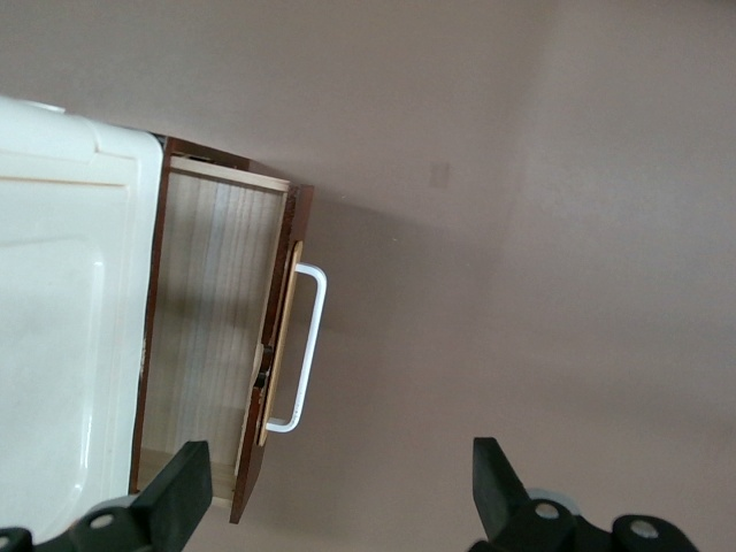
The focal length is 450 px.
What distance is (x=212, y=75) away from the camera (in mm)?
531

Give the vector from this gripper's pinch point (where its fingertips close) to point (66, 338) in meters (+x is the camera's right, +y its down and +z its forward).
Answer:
(-0.180, -0.017, 0.115)

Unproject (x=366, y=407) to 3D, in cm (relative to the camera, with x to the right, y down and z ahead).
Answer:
(-0.7, 17.0, 60.6)

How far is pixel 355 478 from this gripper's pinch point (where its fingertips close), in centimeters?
51.6

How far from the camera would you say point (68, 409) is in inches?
11.59

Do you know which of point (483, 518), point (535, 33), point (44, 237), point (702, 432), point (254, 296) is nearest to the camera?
point (483, 518)

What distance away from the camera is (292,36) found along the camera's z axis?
519 mm

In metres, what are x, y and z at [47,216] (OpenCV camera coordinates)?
(-0.176, -0.036, 0.241)

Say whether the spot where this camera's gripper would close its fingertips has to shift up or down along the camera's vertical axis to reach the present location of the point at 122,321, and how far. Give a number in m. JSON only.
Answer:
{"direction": "up", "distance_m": 0.023}

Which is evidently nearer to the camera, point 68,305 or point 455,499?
point 68,305

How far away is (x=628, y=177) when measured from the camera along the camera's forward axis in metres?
0.534

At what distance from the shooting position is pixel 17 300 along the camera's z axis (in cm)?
23.5

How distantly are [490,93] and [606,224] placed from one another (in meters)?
0.214

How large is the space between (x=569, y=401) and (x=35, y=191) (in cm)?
60.6

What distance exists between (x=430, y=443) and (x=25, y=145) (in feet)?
1.805

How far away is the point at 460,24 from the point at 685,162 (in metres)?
0.314

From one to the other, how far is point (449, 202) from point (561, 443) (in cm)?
36.1

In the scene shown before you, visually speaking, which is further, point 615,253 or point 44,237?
point 615,253

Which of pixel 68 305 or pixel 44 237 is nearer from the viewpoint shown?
pixel 44 237

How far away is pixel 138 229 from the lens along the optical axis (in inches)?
13.16

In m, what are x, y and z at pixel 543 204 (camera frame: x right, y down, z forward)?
(0.210, -0.096, 0.545)

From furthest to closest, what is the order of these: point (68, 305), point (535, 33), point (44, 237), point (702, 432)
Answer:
point (702, 432), point (535, 33), point (68, 305), point (44, 237)

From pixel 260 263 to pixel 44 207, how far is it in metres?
0.211

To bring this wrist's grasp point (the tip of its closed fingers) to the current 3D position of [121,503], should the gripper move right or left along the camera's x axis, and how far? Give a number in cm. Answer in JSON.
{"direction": "left", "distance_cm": 5.8}

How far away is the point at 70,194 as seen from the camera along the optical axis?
25.5cm

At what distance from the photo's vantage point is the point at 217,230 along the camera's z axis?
0.432 m

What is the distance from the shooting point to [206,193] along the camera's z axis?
16.81 inches
